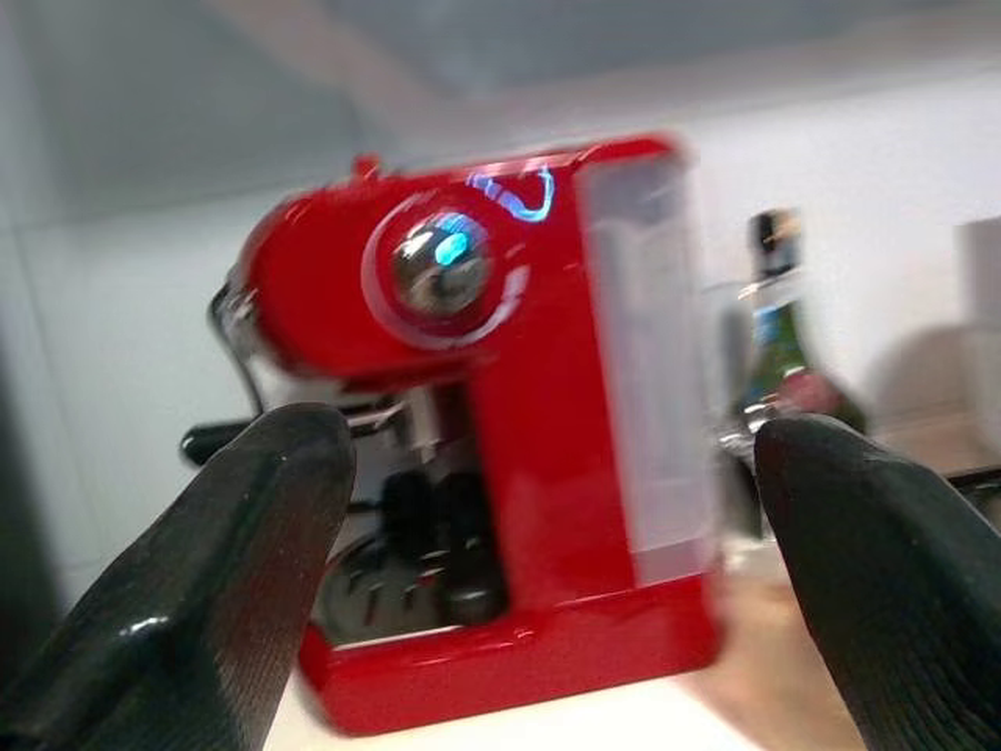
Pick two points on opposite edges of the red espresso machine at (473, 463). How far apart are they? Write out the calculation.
Physical span: about 27.6 cm
Endpoints: (446, 169), (497, 708)
Span in pixels = sqrt((497 - 446)^2 + (708 - 169)^2) = 541 px
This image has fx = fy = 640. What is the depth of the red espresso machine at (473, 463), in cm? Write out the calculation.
Depth = focal length * physical span / span in pixels = 640 * 27.6 / 541 = 32.7 cm
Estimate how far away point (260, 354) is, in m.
0.313
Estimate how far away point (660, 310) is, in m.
0.325
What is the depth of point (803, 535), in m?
0.086
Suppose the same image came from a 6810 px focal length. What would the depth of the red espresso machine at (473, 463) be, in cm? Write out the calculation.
Depth = focal length * physical span / span in pixels = 6810 * 27.6 / 541 = 347.4 cm
